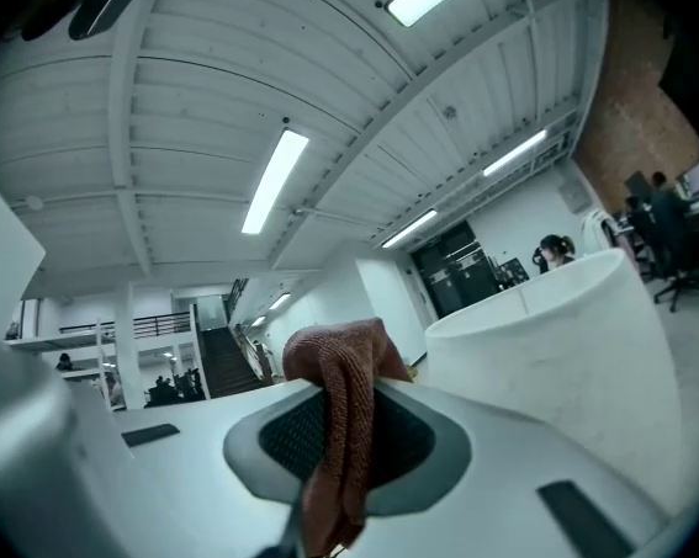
Which is the more faraway one, the spot at [370, 264] or the spot at [429, 266]? The spot at [429, 266] is deeper.
So how far is the spot at [370, 264] from the spot at [429, 266]? Just about 1.88 m.
the spot at [212, 212] vs the spot at [301, 283], which is further away The spot at [301, 283] sits farther back.
Quick one: depth of the spot at [179, 341]? Roughly 4.87 m.
